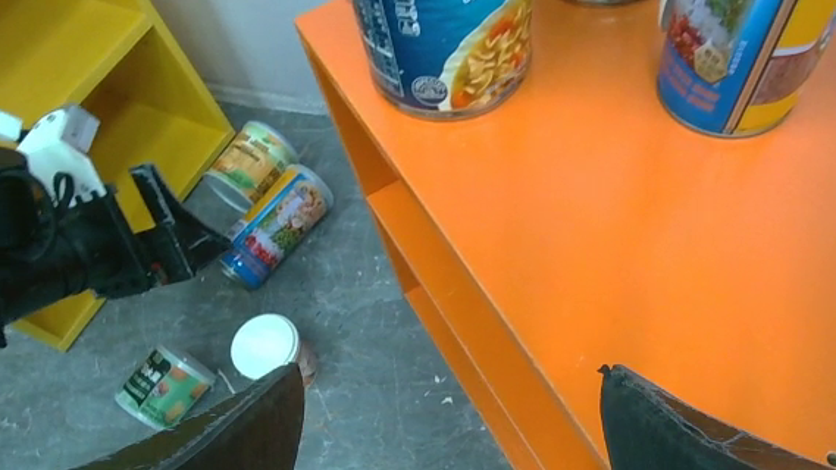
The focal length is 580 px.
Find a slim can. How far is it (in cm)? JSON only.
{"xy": [269, 232], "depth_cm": 62.2}
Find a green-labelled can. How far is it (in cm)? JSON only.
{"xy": [168, 384], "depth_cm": 55.7}
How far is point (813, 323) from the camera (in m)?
0.22
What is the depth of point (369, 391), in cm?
59.7
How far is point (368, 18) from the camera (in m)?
0.25
